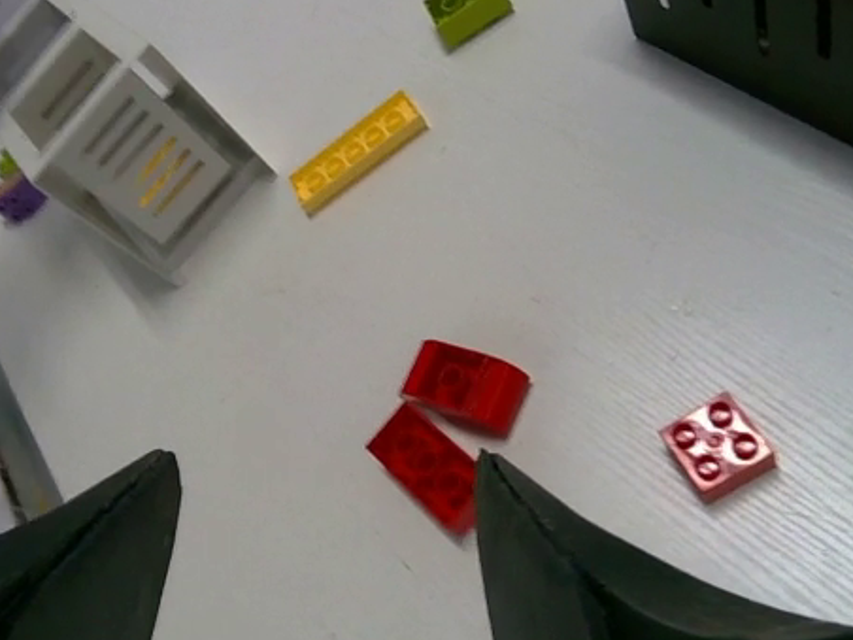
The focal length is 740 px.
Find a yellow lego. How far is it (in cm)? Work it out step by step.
Position in the image: (397, 121)
Edge pixels: (298, 196), (416, 107)
Apparent span = √((416 − 298)² + (196 − 107)²) = 148 px
True span ≈ 9.5 cm
Depth = focal length × true span / apparent span = 740 × 9.5 / 148 = 47.5 cm
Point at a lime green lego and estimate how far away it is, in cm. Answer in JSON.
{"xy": [472, 0], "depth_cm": 45.7}
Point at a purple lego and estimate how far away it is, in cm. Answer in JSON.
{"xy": [14, 197], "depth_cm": 66.8}
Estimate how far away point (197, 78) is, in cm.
62.7
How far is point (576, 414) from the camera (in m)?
0.349
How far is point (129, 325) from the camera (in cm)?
54.8
